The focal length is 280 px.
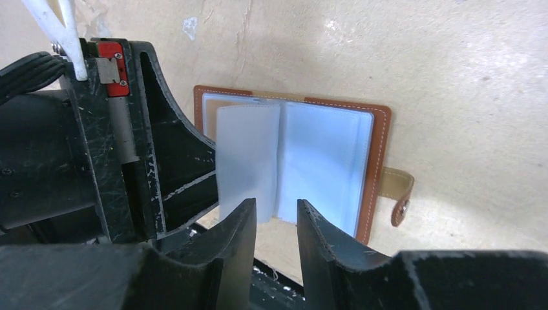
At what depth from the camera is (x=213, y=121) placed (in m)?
0.242

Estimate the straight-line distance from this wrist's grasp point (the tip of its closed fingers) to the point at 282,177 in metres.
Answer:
0.070

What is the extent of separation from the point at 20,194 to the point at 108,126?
41 millimetres

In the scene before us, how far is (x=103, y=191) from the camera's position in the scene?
114 mm

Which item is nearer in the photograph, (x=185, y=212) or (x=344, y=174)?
(x=185, y=212)

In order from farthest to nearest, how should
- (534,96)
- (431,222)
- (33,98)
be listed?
(431,222)
(534,96)
(33,98)

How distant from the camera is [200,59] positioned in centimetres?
23.0

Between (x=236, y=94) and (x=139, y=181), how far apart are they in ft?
0.382

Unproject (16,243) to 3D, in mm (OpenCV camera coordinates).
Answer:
(-227, 73, 240)

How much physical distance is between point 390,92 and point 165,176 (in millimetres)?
143

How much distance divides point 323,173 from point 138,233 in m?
0.122

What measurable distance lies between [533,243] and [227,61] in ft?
0.775

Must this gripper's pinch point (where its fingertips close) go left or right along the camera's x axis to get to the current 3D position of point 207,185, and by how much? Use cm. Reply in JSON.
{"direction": "left", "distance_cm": 4.2}

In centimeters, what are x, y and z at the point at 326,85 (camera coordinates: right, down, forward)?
(3.2, -5.0, 19.2)

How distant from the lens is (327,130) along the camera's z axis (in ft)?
0.625

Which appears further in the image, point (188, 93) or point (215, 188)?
point (188, 93)

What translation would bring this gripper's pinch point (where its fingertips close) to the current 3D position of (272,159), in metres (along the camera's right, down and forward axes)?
(-0.003, -0.026, 0.060)

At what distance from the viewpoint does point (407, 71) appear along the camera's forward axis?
0.551 feet

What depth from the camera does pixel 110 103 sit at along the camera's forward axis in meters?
0.109

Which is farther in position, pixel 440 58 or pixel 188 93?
pixel 188 93

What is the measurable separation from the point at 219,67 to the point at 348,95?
0.347 ft

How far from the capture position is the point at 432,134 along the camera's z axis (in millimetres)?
172

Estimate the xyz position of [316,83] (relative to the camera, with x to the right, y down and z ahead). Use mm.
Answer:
(26, -52, 194)

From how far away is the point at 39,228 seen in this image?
0.269 metres

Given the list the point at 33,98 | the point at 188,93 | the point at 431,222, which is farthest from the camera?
the point at 188,93

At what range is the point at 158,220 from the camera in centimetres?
14.2

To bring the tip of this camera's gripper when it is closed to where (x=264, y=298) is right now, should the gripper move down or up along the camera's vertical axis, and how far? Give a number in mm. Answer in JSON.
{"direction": "down", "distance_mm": 109}
